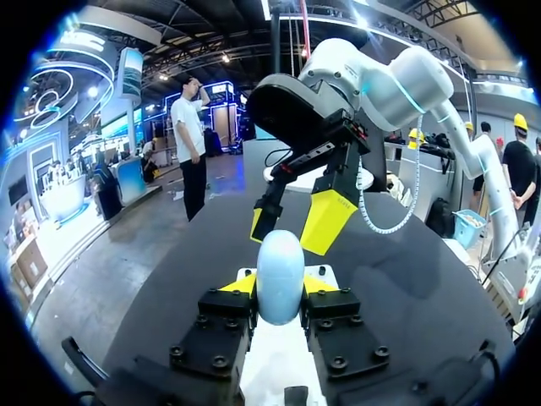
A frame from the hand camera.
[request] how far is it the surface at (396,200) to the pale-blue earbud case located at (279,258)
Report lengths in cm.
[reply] 63.4 centimetres
